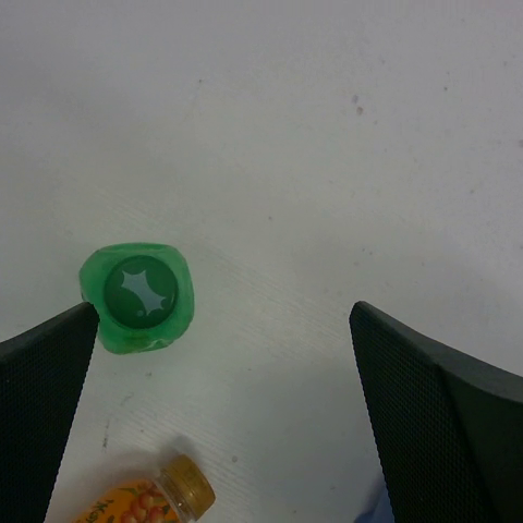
Pushing the orange bottle at pixel column 177, row 496 to the green bottle at pixel column 138, row 288 moves it, in depth from the camera, closer
Best lateral move for the gripper to line up with the green bottle at pixel column 138, row 288: left.
Toward the orange bottle at pixel column 177, row 496, the green bottle at pixel column 138, row 288 must move in the image in this vertical direction: down.
Keeping the gripper fixed, to line up with it the orange bottle at pixel column 177, row 496 would have to be pushed in this view to the right.
